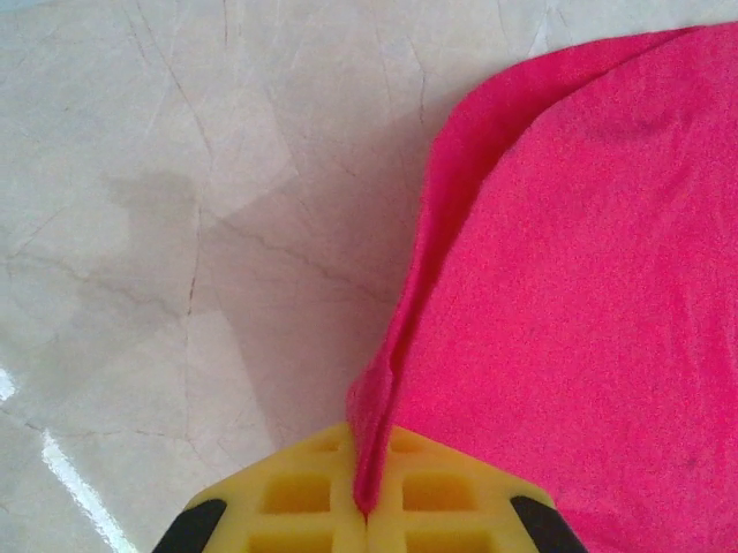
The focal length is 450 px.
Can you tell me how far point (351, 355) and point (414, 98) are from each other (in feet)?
0.454

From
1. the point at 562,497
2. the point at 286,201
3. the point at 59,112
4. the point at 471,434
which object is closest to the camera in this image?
the point at 59,112

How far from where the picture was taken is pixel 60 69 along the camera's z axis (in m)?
0.172

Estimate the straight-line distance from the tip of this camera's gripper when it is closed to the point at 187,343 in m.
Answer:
0.140

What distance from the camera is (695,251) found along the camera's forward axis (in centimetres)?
31.6

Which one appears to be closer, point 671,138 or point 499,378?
point 499,378

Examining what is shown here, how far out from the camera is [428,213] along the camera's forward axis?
241mm

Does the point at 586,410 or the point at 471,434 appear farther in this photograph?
the point at 586,410

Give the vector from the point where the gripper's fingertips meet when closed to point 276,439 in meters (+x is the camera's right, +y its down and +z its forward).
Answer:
(-0.045, 0.048, 0.139)

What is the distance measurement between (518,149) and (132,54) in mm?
194

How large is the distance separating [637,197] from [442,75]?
15.5cm

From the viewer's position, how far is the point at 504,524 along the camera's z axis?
5.7cm

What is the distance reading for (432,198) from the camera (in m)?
0.241

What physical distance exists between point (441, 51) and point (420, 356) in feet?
0.526

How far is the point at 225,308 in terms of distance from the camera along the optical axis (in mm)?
211

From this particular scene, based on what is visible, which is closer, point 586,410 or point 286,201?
point 286,201

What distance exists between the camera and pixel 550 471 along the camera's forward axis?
28.3 cm

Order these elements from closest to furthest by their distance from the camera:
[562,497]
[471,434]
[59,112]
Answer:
1. [59,112]
2. [471,434]
3. [562,497]

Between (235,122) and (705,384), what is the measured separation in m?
0.374

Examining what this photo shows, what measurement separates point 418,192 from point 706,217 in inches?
8.89

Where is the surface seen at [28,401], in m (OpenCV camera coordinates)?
(-0.138, 0.051, 0.184)

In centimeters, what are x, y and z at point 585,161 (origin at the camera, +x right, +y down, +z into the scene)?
(13.3, -7.0, 26.9)

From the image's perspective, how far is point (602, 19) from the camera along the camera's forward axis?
276mm

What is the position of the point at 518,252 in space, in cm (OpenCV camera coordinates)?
(8.9, -1.4, 25.9)

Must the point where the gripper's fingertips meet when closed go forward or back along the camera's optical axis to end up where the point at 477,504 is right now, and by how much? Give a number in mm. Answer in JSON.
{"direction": "back", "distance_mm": 28}

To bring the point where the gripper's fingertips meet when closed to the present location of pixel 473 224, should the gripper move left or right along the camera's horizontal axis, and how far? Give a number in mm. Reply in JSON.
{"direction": "right", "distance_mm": 59}

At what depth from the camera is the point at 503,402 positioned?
10.37 inches
